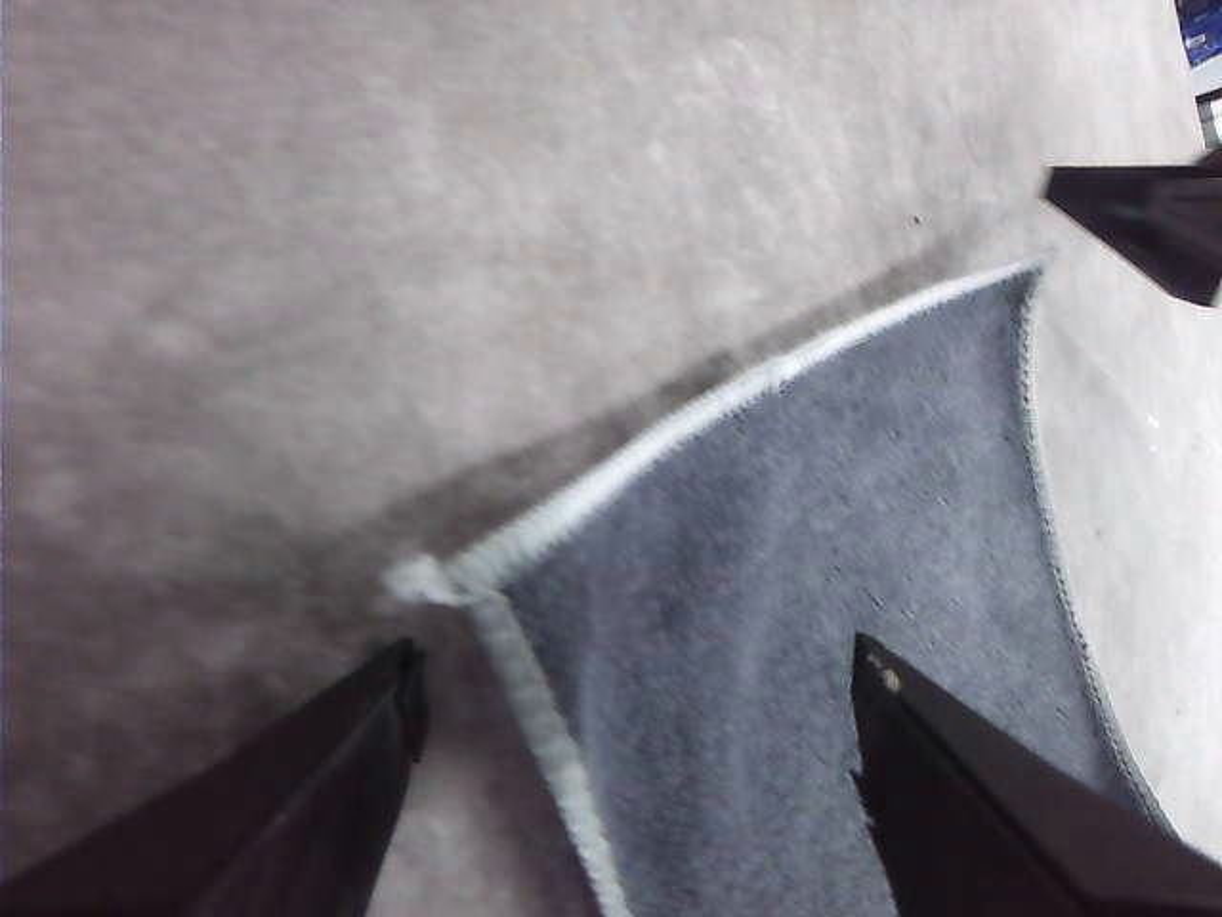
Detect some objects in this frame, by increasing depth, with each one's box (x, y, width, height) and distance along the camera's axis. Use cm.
1. gray cloth: [504, 273, 636, 644], 17.1 cm
2. black plastic part: [1044, 155, 178, 151], 25.4 cm

